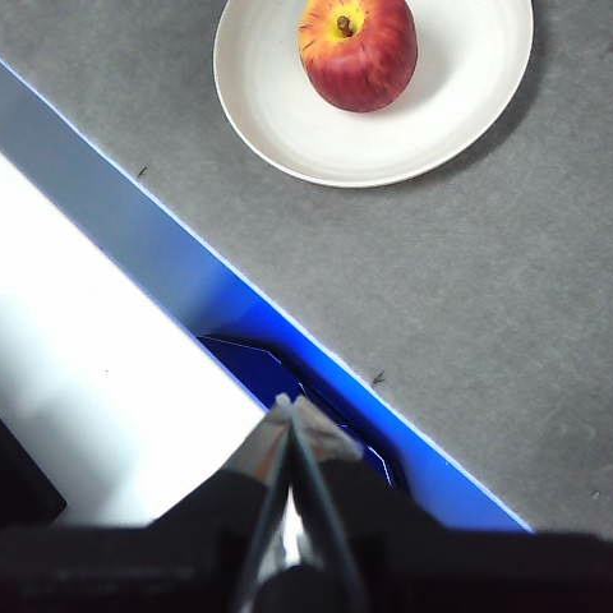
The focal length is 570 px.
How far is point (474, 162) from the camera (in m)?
0.36
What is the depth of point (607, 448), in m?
0.31
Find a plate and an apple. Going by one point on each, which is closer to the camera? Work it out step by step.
Plate: pixel (474, 41), depth ≈ 36.7 cm
Apple: pixel (356, 44), depth ≈ 31.7 cm
Depths: 31.7 < 36.7
Closer: apple
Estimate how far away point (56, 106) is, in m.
0.43
